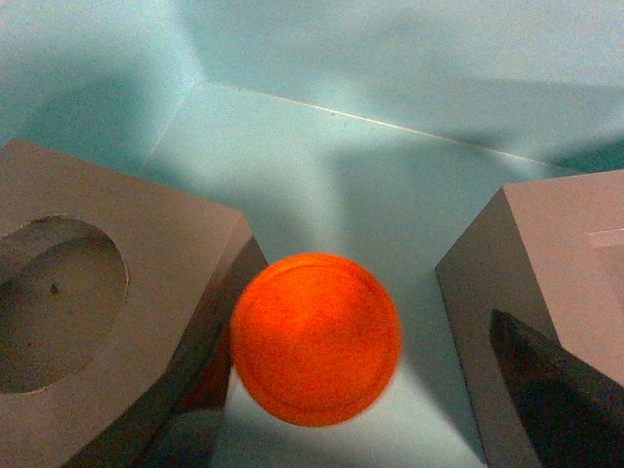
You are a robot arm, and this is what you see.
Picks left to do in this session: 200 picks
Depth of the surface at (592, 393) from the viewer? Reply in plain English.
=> I'd say 70 millimeters.
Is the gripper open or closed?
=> The gripper is open, with its blurry dark fingers spread apart.
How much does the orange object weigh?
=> I can't tell its weight from a photo.
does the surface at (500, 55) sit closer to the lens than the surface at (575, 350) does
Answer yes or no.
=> No
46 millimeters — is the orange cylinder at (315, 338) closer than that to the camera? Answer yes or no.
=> No
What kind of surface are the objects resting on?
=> A smooth, pale blue-green surface.
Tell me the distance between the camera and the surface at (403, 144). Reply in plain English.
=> I'd estimate 231 millimeters.
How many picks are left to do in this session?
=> There are 200 picks left to do.
